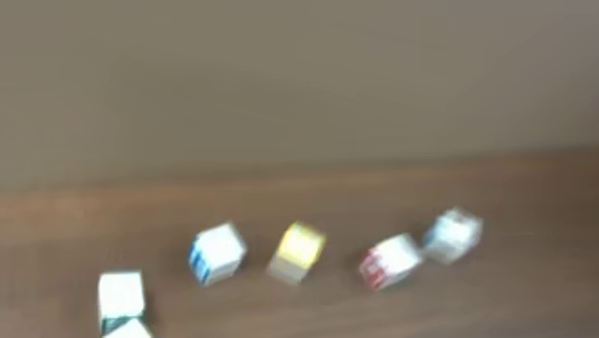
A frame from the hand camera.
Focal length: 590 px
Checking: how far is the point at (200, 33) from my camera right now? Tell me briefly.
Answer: 40.1 centimetres from the camera.
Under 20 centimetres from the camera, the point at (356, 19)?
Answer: no
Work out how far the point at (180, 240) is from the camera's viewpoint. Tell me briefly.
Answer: The camera is 47.7 centimetres from the point at (180, 240).
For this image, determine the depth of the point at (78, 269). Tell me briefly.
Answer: About 43.0 centimetres from the camera.
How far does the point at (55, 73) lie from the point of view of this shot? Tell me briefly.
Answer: 37.8 centimetres or so.
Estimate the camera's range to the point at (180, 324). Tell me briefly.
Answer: Its depth is about 43.1 centimetres.
